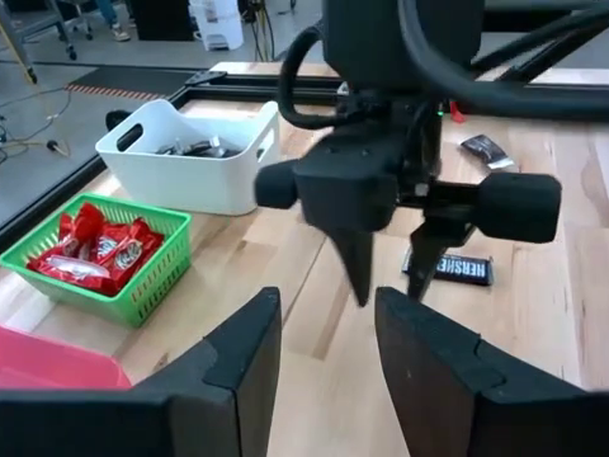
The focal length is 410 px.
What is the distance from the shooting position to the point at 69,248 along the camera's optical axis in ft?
1.248

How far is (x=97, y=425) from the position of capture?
35 mm

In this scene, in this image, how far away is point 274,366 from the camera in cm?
9.0

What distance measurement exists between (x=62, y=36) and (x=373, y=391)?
16.840 ft

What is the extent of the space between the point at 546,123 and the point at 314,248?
0.380m

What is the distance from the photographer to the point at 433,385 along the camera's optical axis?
7.2 cm

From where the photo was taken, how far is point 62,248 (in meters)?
0.380

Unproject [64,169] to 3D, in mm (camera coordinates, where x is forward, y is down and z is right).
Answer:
(2406, -354, -1443)

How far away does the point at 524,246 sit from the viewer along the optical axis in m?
0.392

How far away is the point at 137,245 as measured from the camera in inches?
15.33

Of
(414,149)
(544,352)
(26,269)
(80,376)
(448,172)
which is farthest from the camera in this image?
(448,172)

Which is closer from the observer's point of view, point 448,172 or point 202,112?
point 448,172

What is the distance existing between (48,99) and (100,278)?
146.86 inches

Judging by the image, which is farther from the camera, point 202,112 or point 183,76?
point 183,76

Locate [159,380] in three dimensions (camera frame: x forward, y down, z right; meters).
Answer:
(0.060, 0.022, -0.022)

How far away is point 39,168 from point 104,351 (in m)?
2.597

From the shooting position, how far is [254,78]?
2.447ft
